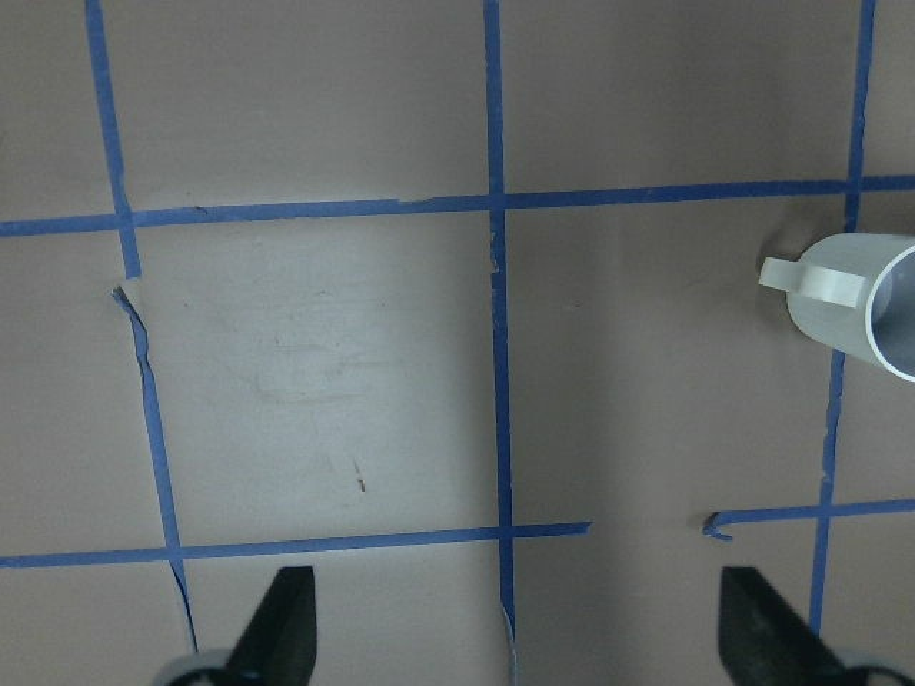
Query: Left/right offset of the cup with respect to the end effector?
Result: Best guess: 207 mm right.
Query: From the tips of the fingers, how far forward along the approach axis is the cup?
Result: Looks like 220 mm.
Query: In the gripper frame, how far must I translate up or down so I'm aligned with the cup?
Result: That's 68 mm up, gripper frame.
